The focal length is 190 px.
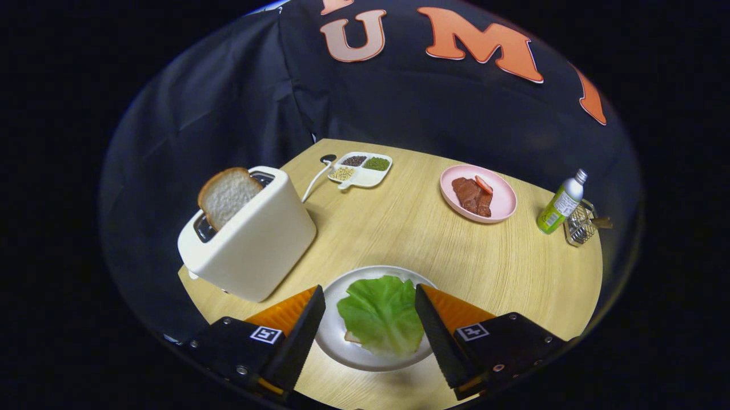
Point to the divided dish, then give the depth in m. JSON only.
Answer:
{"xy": [361, 169], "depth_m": 0.502}

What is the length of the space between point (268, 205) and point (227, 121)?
0.78 metres

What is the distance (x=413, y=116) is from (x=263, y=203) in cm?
61.8

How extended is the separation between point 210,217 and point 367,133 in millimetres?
760

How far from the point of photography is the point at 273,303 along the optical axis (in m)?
0.26

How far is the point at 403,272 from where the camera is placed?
266mm

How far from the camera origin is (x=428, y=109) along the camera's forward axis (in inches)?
21.56

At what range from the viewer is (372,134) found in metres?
0.79

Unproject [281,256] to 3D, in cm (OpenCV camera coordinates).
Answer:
(-13.5, 9.3, 27.0)

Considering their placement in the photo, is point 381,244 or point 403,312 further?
point 381,244

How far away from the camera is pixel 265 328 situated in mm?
63

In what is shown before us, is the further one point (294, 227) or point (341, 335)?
point (294, 227)

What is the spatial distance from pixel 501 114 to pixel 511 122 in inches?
1.78

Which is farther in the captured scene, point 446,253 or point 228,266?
point 446,253

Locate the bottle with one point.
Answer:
[561, 205]

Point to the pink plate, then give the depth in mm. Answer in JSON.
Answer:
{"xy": [502, 203], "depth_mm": 372}

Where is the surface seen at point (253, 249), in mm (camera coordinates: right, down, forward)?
(-152, 67, 215)

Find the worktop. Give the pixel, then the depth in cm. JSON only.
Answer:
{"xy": [410, 239], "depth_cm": 34.5}

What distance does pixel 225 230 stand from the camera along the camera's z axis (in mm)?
181

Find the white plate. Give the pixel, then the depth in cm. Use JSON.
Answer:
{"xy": [342, 348], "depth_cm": 18.6}

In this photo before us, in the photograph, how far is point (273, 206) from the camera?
23.2 centimetres

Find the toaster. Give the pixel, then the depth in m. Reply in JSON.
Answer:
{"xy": [251, 239], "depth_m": 0.208}

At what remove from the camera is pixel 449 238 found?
13.17 inches
